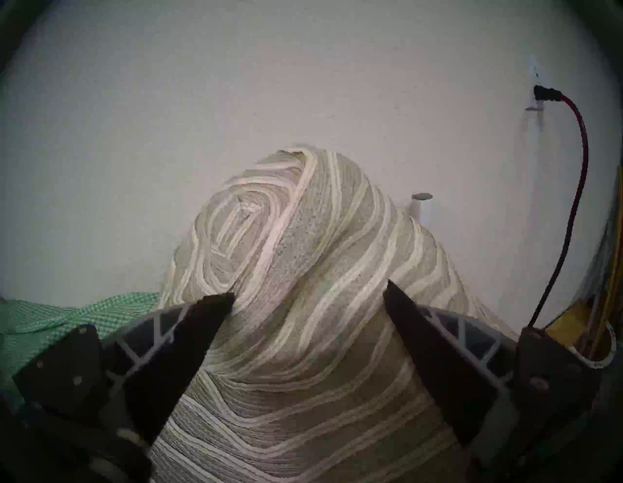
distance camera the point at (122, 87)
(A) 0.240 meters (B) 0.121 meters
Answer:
A
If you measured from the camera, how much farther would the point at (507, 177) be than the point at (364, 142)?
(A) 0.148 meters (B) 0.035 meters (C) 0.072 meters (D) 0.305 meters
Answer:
C
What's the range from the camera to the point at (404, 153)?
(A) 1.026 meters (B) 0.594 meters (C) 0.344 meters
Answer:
C
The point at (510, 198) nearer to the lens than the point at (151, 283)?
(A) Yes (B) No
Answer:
B
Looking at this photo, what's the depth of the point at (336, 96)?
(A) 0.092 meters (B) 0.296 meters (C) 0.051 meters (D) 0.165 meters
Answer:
B
